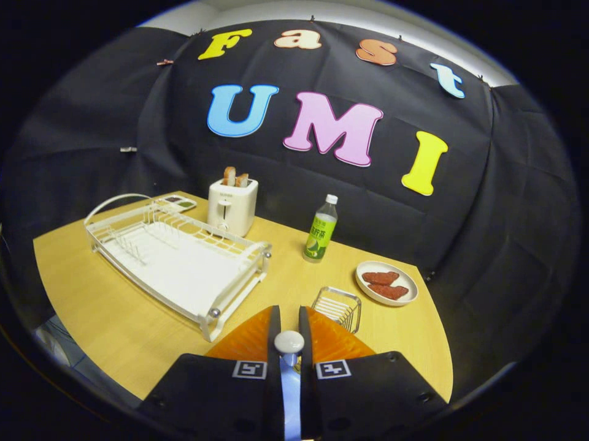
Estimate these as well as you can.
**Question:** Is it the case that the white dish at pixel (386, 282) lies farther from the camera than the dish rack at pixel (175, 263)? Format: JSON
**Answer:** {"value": true}

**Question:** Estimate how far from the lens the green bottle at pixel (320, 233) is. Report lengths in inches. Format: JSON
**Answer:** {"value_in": 20.4}

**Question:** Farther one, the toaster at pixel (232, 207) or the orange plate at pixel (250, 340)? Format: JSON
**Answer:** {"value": "toaster"}

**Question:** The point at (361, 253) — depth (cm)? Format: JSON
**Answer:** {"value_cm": 68.2}

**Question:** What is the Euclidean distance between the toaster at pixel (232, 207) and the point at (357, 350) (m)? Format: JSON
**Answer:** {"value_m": 0.501}

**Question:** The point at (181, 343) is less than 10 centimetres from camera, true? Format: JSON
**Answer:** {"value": false}

